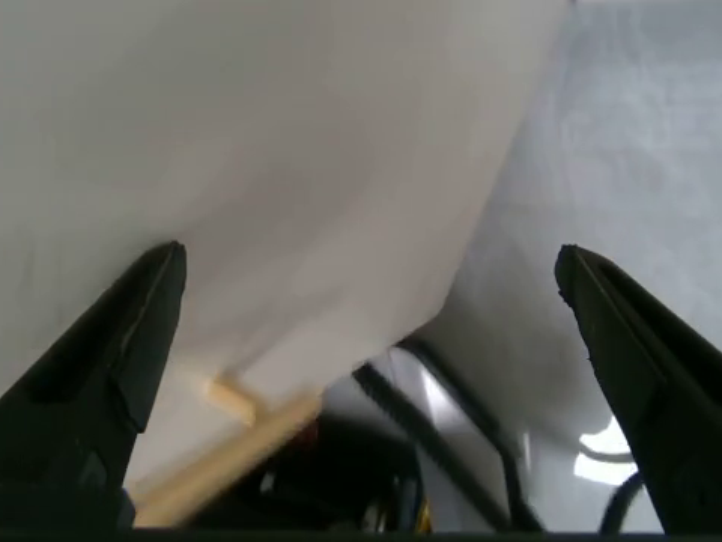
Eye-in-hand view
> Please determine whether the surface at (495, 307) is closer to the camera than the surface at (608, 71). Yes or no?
no
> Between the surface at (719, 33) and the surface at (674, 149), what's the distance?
13.3 cm
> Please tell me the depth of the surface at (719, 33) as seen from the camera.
58.3 cm
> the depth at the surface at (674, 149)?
63.1 cm
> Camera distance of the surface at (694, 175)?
63.2 cm
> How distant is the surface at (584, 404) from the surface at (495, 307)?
18.1 cm
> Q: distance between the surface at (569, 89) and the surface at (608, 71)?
4.8 cm
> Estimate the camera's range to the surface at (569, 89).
64.9 cm
